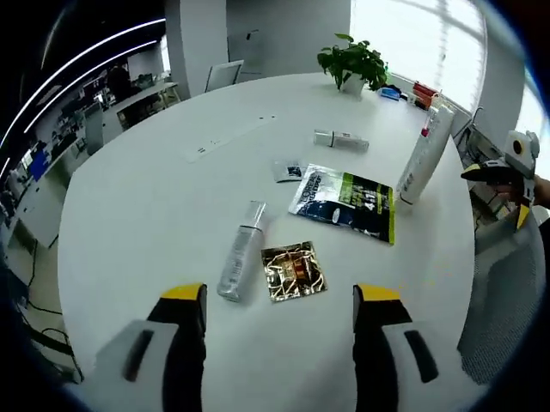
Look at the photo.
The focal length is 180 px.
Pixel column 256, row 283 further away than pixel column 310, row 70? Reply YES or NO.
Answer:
NO
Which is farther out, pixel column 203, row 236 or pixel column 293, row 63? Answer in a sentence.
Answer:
Pixel column 293, row 63 sits farther back.
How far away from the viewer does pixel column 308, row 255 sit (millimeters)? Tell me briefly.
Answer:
Looks like 210 mm.
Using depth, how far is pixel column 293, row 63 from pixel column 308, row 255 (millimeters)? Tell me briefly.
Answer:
Straight line: 2938 mm.
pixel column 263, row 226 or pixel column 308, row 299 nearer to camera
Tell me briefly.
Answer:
pixel column 308, row 299
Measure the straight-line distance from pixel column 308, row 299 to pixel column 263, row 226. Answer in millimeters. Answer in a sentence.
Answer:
It comes to 102 mm.
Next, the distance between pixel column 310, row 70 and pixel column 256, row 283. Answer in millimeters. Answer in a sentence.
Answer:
They're about 2826 mm apart.
